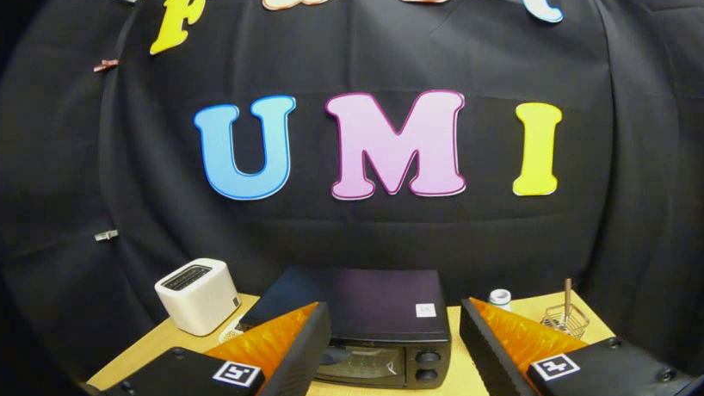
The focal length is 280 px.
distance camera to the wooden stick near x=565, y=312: 41.3 centimeters
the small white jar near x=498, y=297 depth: 41.5 centimeters
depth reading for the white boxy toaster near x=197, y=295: 55.8 centimeters
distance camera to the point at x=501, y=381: 7.0 centimeters
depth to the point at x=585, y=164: 66.8 centimeters
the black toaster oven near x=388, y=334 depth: 35.6 centimeters
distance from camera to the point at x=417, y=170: 72.9 centimeters
